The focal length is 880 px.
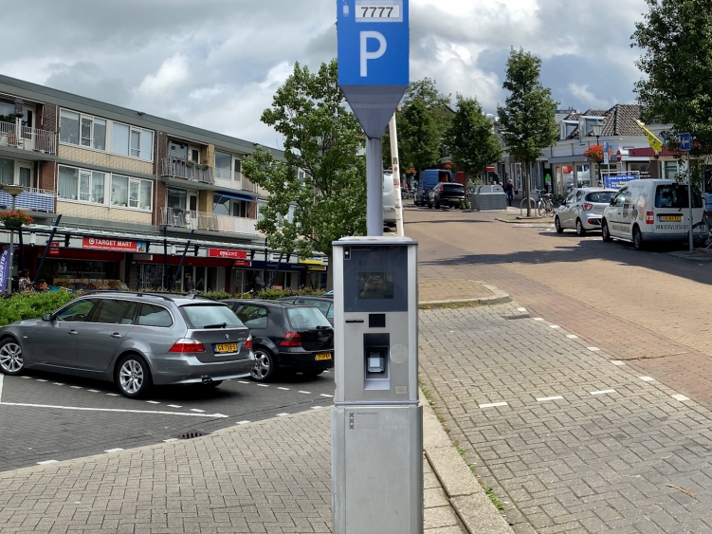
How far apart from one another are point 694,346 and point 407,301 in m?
6.97

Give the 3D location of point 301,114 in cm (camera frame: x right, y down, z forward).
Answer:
(-189, -527, 3035)

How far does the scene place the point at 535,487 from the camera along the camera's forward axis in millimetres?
6169

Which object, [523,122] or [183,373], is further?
[523,122]

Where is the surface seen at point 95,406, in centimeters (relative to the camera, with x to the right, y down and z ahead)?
(-330, 177, 1125)

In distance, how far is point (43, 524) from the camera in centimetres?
603

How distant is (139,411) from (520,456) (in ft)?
19.2

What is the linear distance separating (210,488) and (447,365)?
4.00 metres

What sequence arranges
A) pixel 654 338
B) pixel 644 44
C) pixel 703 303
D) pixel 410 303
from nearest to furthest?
1. pixel 410 303
2. pixel 654 338
3. pixel 703 303
4. pixel 644 44

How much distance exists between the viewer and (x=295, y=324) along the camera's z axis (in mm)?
14303

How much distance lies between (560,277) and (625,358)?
28.0 ft

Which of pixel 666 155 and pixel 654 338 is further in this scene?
pixel 666 155

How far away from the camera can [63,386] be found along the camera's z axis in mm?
12786

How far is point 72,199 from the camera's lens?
142 ft

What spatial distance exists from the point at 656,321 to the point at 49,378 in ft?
29.9

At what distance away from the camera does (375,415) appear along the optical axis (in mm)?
4874

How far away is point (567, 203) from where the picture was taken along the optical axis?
3227cm

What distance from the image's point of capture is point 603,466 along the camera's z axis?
21.2 feet

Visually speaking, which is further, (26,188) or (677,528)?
(26,188)

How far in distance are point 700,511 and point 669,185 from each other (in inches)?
775

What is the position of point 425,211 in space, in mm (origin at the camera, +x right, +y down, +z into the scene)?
(4480, -3619, 56625)

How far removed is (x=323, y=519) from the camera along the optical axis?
6184mm

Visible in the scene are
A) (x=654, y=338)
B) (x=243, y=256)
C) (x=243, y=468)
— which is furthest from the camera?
(x=243, y=256)
